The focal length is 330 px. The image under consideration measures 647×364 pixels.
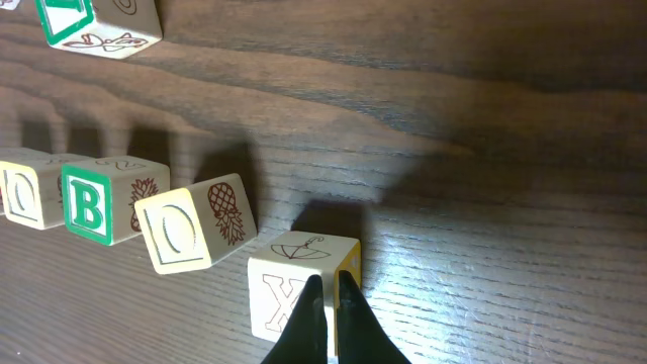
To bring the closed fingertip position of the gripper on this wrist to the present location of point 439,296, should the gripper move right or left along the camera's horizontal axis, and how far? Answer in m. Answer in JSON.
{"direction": "right", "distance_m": 0.043}

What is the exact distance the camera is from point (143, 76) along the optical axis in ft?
0.49

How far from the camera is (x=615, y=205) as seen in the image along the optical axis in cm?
9.2

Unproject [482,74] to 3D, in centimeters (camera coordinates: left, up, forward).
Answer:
(-4.9, 3.2, 9.9)

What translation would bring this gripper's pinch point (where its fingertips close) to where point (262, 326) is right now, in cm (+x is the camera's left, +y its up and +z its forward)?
(1.9, -1.3, 1.4)

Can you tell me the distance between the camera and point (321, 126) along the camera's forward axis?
12.2 centimetres

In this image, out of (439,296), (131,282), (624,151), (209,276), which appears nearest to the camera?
(624,151)

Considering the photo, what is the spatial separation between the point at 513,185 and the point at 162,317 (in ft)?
0.58

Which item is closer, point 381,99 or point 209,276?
point 381,99

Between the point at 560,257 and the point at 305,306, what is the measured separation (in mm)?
82

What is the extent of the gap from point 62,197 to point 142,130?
49 mm

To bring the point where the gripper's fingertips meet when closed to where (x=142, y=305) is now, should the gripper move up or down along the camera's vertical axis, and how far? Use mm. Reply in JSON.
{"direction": "down", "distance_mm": 35}

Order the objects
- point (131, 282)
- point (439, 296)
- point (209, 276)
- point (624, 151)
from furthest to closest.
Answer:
point (131, 282) → point (209, 276) → point (439, 296) → point (624, 151)

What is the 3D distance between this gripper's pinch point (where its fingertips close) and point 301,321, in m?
0.03

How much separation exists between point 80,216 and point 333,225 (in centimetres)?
10.7

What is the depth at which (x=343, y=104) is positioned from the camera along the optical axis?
0.384ft

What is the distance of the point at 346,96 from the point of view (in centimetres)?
11.6

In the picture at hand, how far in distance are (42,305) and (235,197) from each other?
0.634 feet

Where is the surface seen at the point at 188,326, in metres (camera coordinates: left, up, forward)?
(0.068, -0.075, 0.169)

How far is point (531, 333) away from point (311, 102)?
108mm

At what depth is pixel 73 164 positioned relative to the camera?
0.444ft

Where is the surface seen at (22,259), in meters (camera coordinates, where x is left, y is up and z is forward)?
(0.200, -0.053, 0.218)

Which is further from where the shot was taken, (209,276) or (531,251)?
(209,276)

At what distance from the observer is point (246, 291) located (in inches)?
5.90

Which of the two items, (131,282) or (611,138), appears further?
(131,282)

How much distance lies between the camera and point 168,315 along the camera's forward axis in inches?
6.82

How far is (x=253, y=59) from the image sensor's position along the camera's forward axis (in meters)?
0.13
